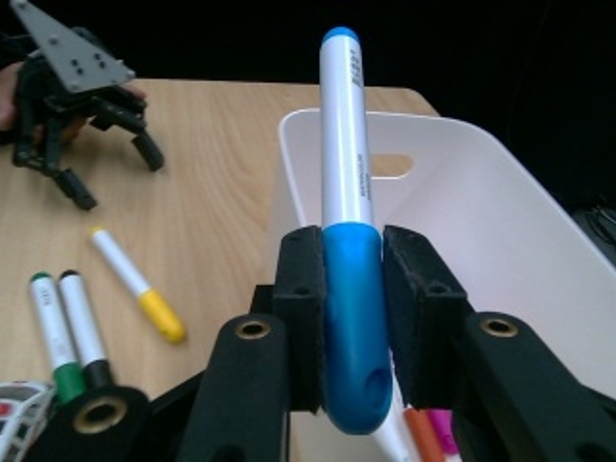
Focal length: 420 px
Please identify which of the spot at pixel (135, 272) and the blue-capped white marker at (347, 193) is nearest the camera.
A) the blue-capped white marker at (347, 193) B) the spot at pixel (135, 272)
A)
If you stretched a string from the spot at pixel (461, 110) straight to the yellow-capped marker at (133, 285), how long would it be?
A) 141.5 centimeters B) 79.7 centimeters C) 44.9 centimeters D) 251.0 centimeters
A)
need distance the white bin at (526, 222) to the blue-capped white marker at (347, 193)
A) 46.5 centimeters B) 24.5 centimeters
B)
